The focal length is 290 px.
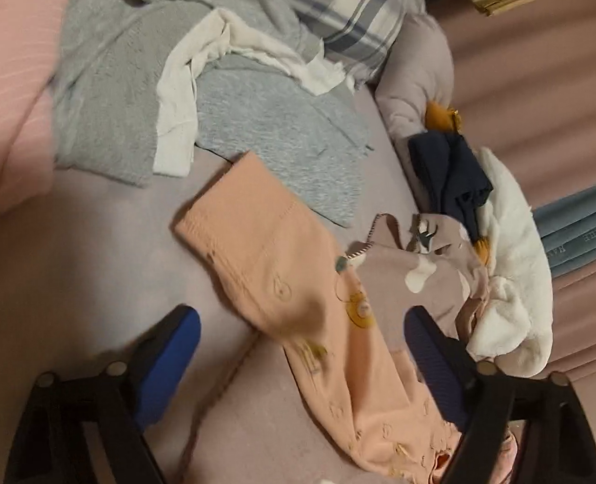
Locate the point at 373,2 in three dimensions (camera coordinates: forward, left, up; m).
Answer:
(0.197, -0.072, 0.233)

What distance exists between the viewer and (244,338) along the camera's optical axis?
0.452 feet

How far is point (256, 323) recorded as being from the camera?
13.7cm

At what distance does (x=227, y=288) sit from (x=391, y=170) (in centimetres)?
40.8

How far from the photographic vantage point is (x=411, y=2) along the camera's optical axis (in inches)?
14.57

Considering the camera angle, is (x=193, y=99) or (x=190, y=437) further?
(x=193, y=99)

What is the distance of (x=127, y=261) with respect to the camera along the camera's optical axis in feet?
0.338

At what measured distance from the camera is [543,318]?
1.459ft

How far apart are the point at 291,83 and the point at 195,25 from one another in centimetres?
10.6

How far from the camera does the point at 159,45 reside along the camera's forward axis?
4.14 inches

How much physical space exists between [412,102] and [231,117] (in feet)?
1.382

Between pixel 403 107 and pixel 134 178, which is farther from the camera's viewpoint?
pixel 403 107

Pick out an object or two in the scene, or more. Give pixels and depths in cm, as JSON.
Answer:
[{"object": "dark garment", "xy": [453, 175], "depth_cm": 45.7}]

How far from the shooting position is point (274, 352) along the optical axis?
0.141 metres

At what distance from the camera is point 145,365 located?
0.215 ft

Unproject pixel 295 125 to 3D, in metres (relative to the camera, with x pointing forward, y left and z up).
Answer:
(0.210, 0.002, 0.091)

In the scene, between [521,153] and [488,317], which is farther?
[521,153]

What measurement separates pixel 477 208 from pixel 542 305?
0.277 metres
